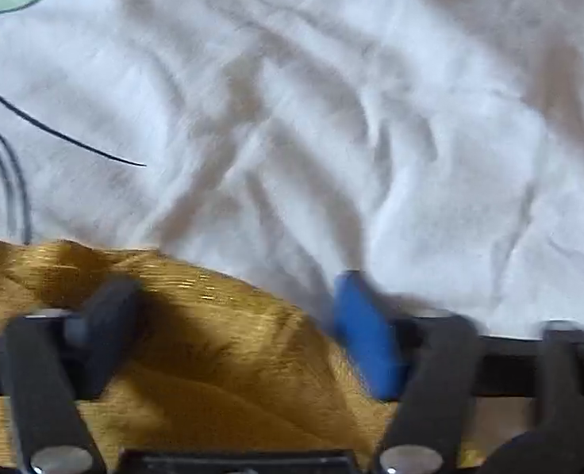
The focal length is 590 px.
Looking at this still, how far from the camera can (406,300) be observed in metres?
0.151

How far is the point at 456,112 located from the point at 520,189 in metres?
0.035

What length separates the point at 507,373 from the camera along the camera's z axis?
0.290ft

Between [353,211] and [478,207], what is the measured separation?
36 mm

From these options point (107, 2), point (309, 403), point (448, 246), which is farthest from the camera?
point (107, 2)

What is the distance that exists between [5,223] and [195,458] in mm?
128

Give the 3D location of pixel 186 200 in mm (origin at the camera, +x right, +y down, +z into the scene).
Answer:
(-30, -10, 169)

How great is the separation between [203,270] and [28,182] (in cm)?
7.0

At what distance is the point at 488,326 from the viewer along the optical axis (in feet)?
0.471

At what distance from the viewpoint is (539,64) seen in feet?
0.649

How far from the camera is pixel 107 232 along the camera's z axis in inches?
6.36

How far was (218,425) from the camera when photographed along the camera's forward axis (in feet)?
0.378

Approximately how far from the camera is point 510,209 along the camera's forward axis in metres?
0.163

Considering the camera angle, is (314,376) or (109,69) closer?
(314,376)

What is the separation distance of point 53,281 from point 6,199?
0.154 feet

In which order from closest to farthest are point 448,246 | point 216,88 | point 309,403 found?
point 309,403
point 448,246
point 216,88

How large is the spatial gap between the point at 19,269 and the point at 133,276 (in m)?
0.031

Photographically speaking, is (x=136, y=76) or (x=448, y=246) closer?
(x=448, y=246)

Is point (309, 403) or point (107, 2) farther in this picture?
point (107, 2)

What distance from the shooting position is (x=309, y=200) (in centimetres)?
17.0

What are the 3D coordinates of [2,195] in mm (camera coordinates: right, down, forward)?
(-90, -11, 169)

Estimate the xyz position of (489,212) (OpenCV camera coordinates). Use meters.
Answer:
(0.057, -0.006, 0.163)

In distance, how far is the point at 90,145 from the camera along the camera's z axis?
181 mm
